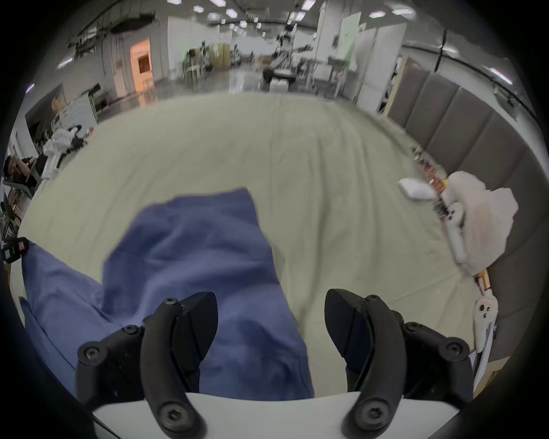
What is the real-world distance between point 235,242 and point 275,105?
1.398 feet

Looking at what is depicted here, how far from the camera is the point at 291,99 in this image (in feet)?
1.462

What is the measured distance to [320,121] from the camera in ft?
1.161

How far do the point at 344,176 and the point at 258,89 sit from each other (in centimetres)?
290.5

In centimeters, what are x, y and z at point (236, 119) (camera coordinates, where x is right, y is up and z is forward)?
(-8.5, 22.5, 31.5)

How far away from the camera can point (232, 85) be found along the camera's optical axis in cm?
231.8

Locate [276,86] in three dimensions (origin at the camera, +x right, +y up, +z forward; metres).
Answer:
(0.036, 2.350, 2.244)

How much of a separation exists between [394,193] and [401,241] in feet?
0.316

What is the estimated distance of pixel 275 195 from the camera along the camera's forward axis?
0.199 m

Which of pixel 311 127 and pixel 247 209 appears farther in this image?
pixel 311 127

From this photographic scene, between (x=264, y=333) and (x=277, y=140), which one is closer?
(x=264, y=333)

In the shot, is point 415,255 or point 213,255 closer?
point 213,255

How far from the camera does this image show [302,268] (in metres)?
0.152

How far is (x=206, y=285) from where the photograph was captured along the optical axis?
129 millimetres

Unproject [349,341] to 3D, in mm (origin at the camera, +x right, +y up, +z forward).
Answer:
(41, -66, 67)

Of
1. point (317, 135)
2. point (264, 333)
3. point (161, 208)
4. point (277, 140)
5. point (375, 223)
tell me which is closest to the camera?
point (264, 333)

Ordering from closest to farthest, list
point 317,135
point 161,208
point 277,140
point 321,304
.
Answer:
point 321,304 → point 161,208 → point 277,140 → point 317,135

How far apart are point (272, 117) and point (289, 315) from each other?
389mm

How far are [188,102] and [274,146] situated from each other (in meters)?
0.404

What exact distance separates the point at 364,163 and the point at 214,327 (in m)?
0.327

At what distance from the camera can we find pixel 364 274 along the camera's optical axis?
6.01 inches

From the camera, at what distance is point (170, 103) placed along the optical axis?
402 mm

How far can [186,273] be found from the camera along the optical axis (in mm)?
131
